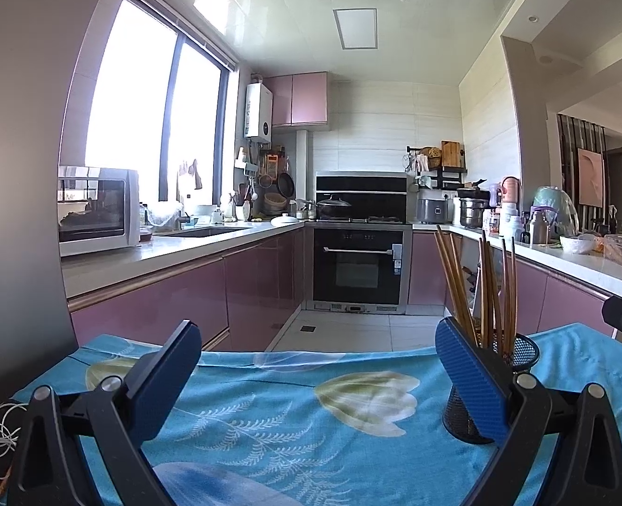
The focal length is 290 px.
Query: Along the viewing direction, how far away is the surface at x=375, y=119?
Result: 9.0 feet or so.
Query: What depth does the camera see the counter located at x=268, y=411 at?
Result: I'd estimate 1.0 feet.
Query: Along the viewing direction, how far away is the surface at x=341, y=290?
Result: It's roughly 8.3 feet from the lens.
